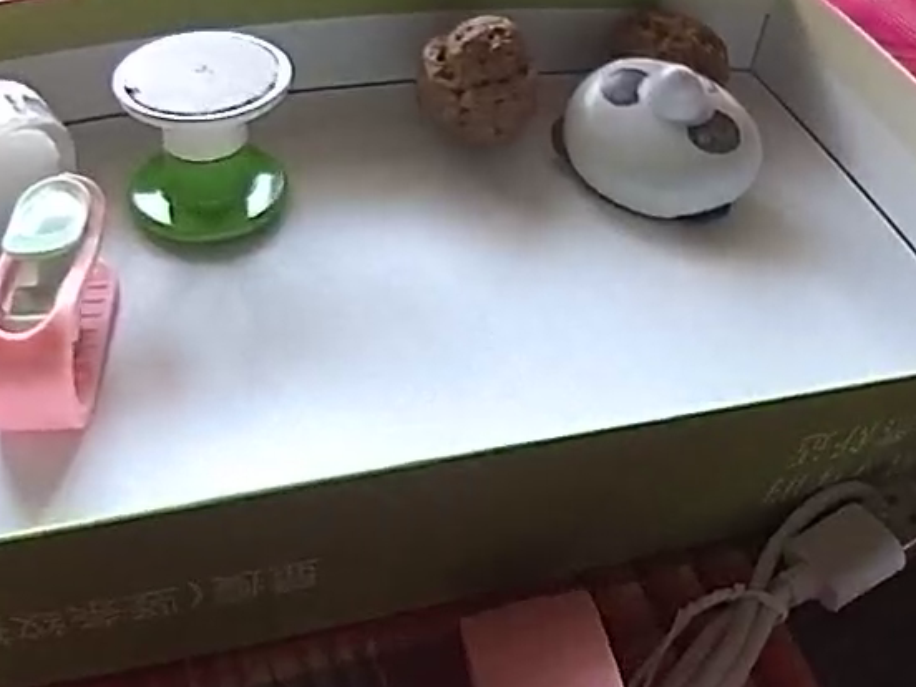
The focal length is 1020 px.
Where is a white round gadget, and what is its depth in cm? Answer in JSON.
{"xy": [661, 141], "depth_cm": 21.0}
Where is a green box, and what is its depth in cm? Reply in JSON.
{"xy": [329, 531], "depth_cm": 12.4}
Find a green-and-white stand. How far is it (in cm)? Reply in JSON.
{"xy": [204, 141], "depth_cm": 17.8}
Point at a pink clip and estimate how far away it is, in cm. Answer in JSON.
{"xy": [42, 324], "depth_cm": 14.6}
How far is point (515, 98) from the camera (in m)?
0.211
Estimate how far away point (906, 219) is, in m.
0.226
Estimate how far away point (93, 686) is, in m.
0.136
